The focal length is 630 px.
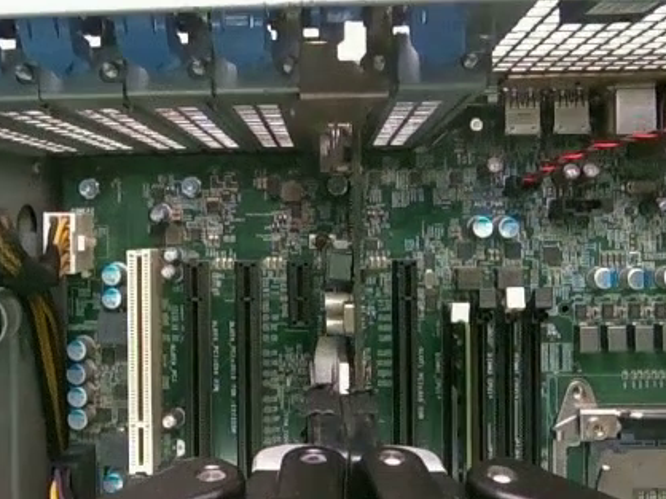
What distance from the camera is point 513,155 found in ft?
0.81

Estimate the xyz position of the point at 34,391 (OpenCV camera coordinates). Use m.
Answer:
(-0.116, 0.055, 0.239)

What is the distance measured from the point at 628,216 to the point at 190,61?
18.7 centimetres

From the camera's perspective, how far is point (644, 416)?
0.808 ft

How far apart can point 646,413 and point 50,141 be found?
241 millimetres

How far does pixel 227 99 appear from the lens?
0.15m

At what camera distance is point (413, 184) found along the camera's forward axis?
24.9 centimetres

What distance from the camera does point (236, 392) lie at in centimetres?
25.0

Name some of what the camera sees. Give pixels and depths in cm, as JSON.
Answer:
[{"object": "green motherboard", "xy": [558, 243], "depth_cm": 25.0}]

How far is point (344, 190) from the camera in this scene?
0.813 feet

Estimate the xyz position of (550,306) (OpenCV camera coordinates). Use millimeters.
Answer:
(79, 21, 234)

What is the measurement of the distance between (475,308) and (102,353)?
14.7 cm

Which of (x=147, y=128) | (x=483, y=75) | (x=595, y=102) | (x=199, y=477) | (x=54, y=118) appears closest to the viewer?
(x=199, y=477)

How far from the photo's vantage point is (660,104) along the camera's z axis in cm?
22.4

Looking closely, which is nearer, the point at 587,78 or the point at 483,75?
the point at 483,75

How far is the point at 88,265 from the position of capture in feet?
0.80

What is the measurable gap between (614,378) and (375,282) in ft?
0.33
